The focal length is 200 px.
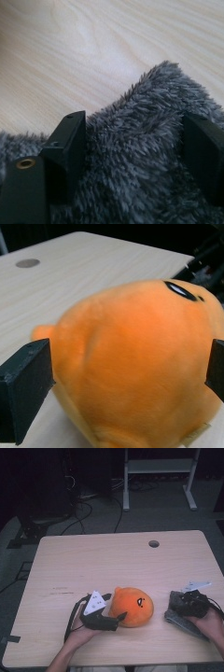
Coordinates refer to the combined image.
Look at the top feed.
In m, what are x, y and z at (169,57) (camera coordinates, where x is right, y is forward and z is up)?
(0.039, 0.138, 0.037)

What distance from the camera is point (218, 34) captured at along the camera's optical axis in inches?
5.79

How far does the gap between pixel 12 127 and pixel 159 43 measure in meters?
0.112

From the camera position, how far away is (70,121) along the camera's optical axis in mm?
85

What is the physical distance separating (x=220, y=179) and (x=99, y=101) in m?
0.078

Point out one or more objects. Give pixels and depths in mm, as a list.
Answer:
- cloth (135, 154): 86 mm

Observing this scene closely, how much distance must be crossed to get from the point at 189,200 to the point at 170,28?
0.390ft

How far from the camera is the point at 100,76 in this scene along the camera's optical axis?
0.133 metres

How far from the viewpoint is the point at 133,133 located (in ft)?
0.296

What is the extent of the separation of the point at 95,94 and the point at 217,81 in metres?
0.080

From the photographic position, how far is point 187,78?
0.101 metres

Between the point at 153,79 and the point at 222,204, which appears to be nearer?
the point at 222,204

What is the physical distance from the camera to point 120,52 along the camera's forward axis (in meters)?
0.140

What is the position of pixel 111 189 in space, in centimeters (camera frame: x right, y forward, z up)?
(0.0, 8.1, -3.1)

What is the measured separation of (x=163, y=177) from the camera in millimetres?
85

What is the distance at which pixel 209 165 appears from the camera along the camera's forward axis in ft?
0.232

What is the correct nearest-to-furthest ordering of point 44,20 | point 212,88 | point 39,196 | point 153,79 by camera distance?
point 39,196 → point 153,79 → point 212,88 → point 44,20
